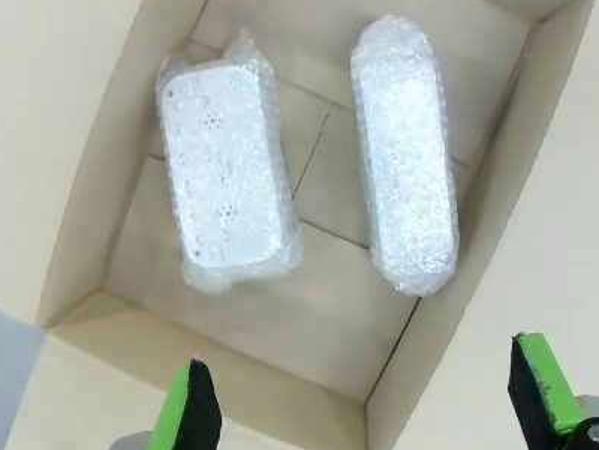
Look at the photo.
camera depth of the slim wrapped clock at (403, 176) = 33.6 cm.
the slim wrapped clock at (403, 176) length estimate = 18.3 cm.
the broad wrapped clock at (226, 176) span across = 8.0 cm.
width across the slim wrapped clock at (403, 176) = 5.5 cm.
